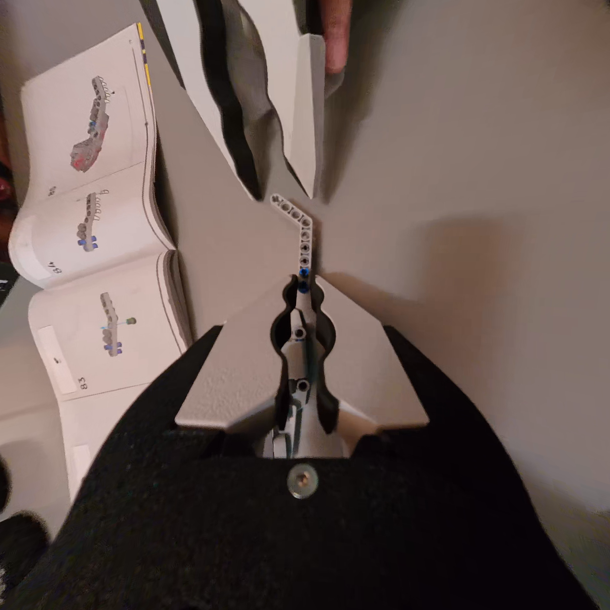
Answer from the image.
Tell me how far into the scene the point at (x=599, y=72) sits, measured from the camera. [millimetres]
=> About 137 millimetres
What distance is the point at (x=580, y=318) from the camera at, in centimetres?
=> About 13.4 centimetres
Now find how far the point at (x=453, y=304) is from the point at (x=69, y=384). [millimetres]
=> About 280 millimetres
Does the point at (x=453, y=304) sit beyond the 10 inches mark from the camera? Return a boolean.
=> False
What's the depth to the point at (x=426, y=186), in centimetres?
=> About 15.4 centimetres
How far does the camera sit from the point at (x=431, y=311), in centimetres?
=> About 15.0 centimetres
